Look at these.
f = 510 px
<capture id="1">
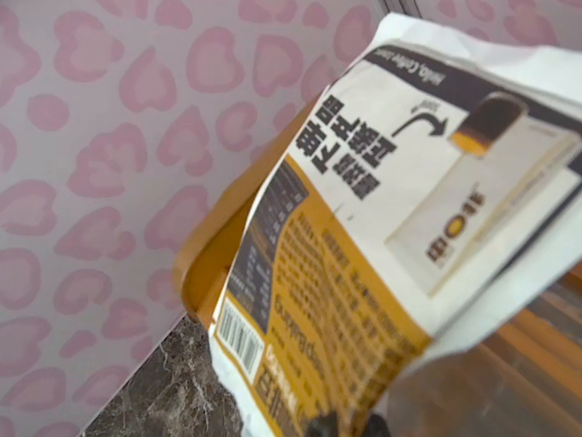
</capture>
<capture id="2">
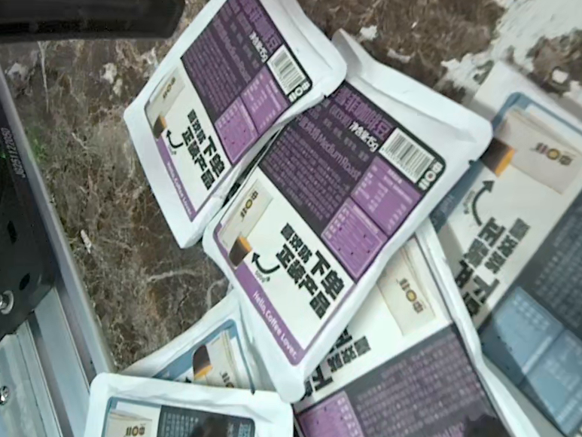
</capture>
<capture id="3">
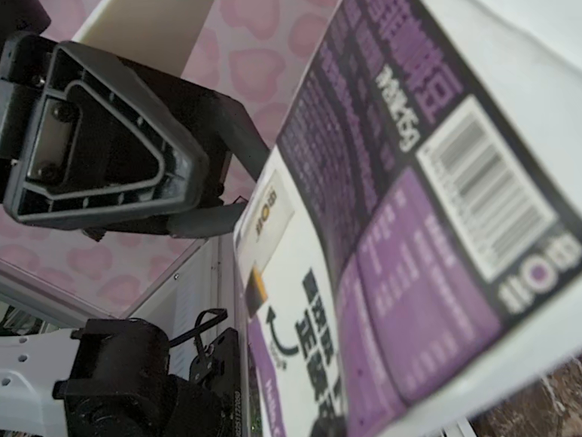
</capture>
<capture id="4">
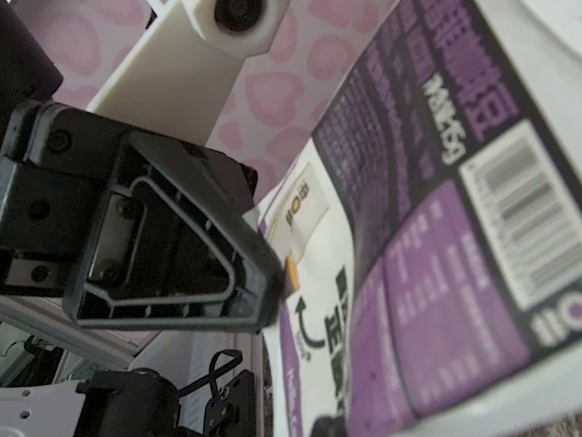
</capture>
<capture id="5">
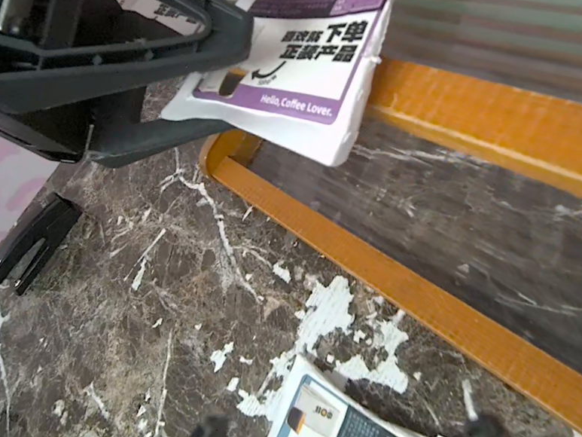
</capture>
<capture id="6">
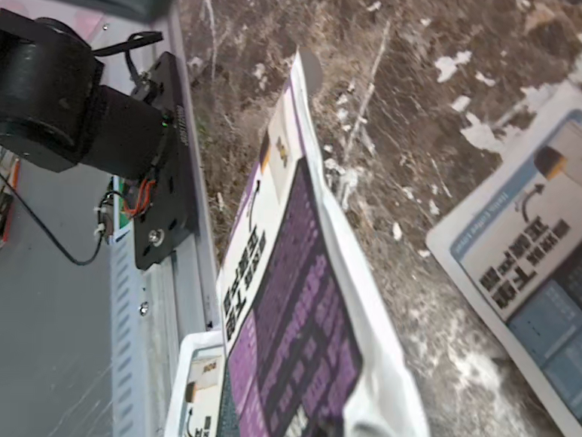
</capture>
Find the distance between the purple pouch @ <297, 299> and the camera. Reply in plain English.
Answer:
Seen from the camera, the purple pouch @ <297, 299> lies at a depth of 0.130 metres.
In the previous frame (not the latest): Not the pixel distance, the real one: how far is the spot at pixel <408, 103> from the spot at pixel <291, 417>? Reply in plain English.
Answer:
The real-world distance between the spot at pixel <408, 103> and the spot at pixel <291, 417> is approximately 0.224 metres.
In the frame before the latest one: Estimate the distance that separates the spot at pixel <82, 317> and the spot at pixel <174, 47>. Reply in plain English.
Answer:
From the spot at pixel <82, 317> to the spot at pixel <174, 47> it is 0.391 metres.
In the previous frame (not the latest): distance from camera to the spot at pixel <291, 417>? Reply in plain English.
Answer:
The spot at pixel <291, 417> appears at a camera distance of 0.323 metres.
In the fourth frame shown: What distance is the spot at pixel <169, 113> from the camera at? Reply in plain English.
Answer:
The range from the camera to the spot at pixel <169, 113> is 0.190 metres.
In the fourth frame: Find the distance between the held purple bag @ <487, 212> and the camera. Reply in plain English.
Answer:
The camera sees the held purple bag @ <487, 212> at a depth of 0.071 metres.
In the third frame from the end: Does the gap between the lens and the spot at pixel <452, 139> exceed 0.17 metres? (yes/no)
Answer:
no
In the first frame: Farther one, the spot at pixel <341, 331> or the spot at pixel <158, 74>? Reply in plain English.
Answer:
Of the spot at pixel <341, 331> and the spot at pixel <158, 74>, the one farther from the camera is the spot at pixel <158, 74>.
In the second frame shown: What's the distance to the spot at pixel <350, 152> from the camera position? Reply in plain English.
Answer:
The spot at pixel <350, 152> lies at roughly 0.211 metres from the camera.
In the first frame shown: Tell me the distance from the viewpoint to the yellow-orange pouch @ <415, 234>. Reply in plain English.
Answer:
The depth of the yellow-orange pouch @ <415, 234> is 0.094 metres.
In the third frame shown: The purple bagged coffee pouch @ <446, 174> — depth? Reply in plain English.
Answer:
The purple bagged coffee pouch @ <446, 174> lies at roughly 0.073 metres from the camera.
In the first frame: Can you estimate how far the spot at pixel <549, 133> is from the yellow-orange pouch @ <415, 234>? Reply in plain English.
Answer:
The real-world distance between the yellow-orange pouch @ <415, 234> and the spot at pixel <549, 133> is approximately 0.029 metres.
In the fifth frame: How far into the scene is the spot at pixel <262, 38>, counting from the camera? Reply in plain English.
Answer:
The depth of the spot at pixel <262, 38> is 0.198 metres.
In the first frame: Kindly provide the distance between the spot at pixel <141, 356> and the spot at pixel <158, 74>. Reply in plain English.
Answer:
The spot at pixel <141, 356> and the spot at pixel <158, 74> are 0.345 metres apart.
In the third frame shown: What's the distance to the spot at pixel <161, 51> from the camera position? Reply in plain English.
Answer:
The camera sees the spot at pixel <161, 51> at a depth of 0.206 metres.
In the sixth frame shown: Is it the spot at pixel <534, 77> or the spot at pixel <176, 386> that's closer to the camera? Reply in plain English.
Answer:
Of the spot at pixel <534, 77> and the spot at pixel <176, 386>, the one in front from the camera's view is the spot at pixel <534, 77>.
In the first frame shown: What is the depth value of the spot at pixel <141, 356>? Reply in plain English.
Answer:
The camera sees the spot at pixel <141, 356> at a depth of 0.695 metres.
